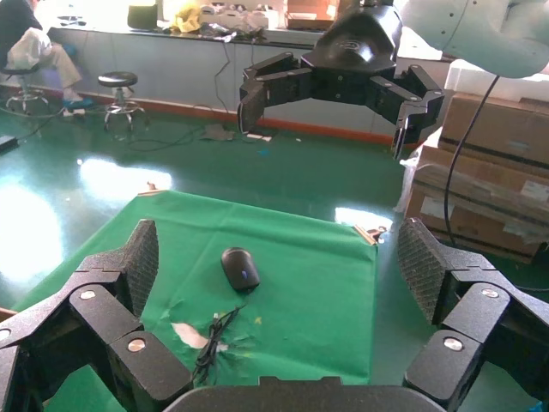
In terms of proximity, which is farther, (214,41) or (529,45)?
(214,41)

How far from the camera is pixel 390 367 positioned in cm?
141.0

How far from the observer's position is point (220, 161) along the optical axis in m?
2.989

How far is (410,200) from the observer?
211.6 cm

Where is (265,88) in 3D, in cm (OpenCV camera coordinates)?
(-0.8, -9.6, 30.8)

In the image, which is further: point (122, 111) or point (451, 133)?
point (122, 111)

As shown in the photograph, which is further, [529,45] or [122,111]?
[122,111]

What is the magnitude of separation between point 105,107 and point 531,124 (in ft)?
12.004

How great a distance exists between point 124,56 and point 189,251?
3.416m

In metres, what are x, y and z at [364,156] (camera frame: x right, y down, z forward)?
(0.753, -0.417, 3.212)

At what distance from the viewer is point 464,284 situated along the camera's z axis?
0.378 ft

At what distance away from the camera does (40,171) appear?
2735 millimetres

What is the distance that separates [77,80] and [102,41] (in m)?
0.486

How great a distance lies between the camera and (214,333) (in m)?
0.610

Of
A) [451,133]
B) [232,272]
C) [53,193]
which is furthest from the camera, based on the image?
[53,193]

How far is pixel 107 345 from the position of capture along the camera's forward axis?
0.084 metres

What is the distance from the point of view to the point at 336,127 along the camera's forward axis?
352.5cm

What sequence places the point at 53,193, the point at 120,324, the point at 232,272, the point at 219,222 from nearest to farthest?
the point at 120,324, the point at 232,272, the point at 219,222, the point at 53,193

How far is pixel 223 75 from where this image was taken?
3.380 metres

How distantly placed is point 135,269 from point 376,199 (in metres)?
2.598

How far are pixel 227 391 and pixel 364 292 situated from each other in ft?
2.249

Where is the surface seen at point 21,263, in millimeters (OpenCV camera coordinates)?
(-1359, 306, 1914)

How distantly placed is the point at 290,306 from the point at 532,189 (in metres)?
1.710
